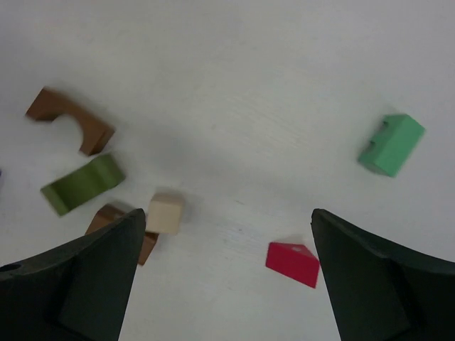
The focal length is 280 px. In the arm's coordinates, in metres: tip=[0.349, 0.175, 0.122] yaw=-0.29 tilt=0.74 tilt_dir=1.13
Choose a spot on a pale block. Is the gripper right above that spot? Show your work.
Pale block: pixel (166, 206)
Where the gripper would land: (213, 173)
Gap right in the image ≈ -0.044 m
Gap up in the image ≈ -0.026 m
Image right, in the arm's axes = (cos(yaw), sin(yaw)) = (cos(-0.29), sin(-0.29)) = (0.958, -0.286)
Image up, in the arm's axes = (-sin(yaw), cos(yaw)) = (0.286, 0.958)
Move = gap right * image right + gap up * image up = -0.044 * (0.958, -0.286) + (-0.026) * (0.286, 0.958) = (-0.050, -0.012) m
Target = tip + move = (0.349, 0.175) + (-0.050, -0.012) = (0.299, 0.163) m
Length of the move = sqrt((-0.050)^2 + (-0.012)^2) = 0.051 m
Lined up (within 0.02 m)? 0.051 >= 0.02, so no
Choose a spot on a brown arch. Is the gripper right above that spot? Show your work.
Brown arch: pixel (51, 104)
Where the gripper would land: (213, 173)
Gap right in the image ≈ -0.133 m
Gap up in the image ≈ 0.062 m
Image right, in the arm's axes = (cos(yaw), sin(yaw)) = (cos(-0.29), sin(-0.29)) = (0.958, -0.286)
Image up, in the arm's axes = (-sin(yaw), cos(yaw)) = (0.286, 0.958)
Move = gap right * image right + gap up * image up = -0.133 * (0.958, -0.286) + 0.062 * (0.286, 0.958) = (-0.110, 0.097) m
Target = tip + move = (0.349, 0.175) + (-0.110, 0.097) = (0.239, 0.272) m
Length of the move = sqrt((-0.110)^2 + 0.097^2) = 0.147 m
Lined up (within 0.02 m)? 0.147 >= 0.02, so no
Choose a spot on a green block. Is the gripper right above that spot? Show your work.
Green block: pixel (100, 175)
Where the gripper would land: (213, 173)
Gap right in the image ≈ -0.105 m
Gap up in the image ≈ 0.001 m
Image right, in the arm's axes = (cos(yaw), sin(yaw)) = (cos(-0.29), sin(-0.29)) = (0.958, -0.286)
Image up, in the arm's axes = (-sin(yaw), cos(yaw)) = (0.286, 0.958)
Move = gap right * image right + gap up * image up = -0.105 * (0.958, -0.286) + 0.001 * (0.286, 0.958) = (-0.100, 0.031) m
Target = tip + move = (0.349, 0.175) + (-0.100, 0.031) = (0.249, 0.206) m
Length of the move = sqrt((-0.100)^2 + 0.031^2) = 0.105 m
Lined up (within 0.02 m)? 0.105 >= 0.02, so no
